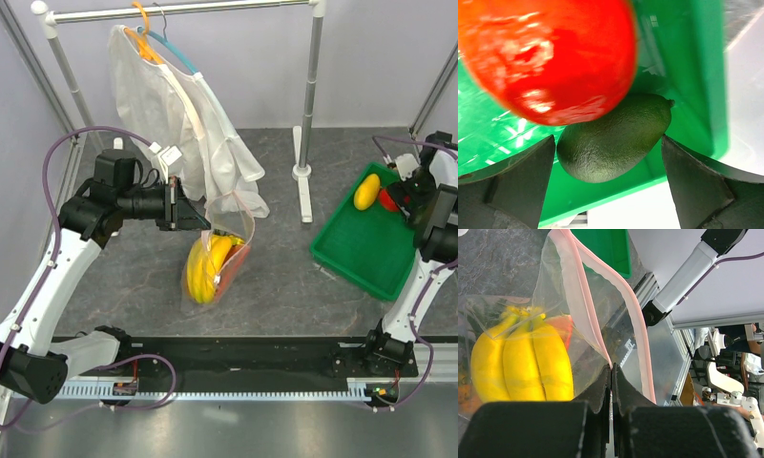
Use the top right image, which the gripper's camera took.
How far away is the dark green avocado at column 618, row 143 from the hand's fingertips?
From the end effector fingertips to the dark green avocado at column 618, row 143 it is 0.025 m.
